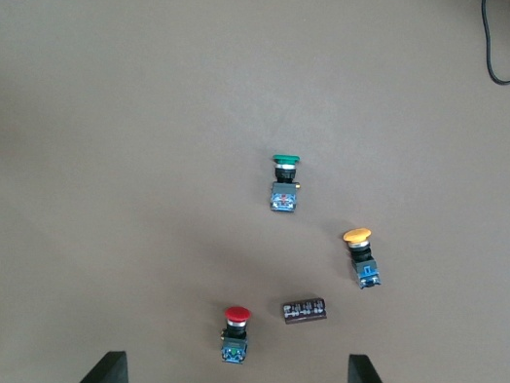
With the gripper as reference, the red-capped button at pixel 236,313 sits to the left.
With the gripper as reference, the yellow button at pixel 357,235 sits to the right.
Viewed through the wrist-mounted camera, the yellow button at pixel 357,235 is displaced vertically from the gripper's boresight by 0.006 metres up.
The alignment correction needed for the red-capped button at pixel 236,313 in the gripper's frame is 0.029 metres left and 0.113 metres down.
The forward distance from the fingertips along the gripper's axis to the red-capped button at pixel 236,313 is 0.381 metres.
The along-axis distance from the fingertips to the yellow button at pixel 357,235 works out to 0.358 metres.
